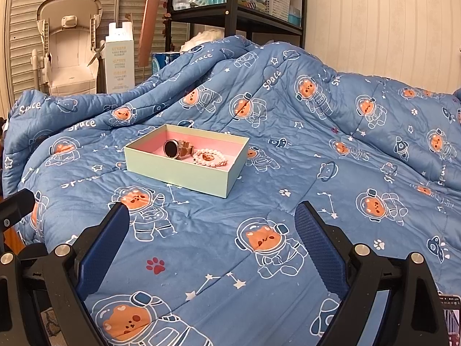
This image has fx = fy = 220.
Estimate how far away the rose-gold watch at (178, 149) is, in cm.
45.5
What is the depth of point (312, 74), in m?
0.579
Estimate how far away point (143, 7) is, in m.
1.558
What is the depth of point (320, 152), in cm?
50.2
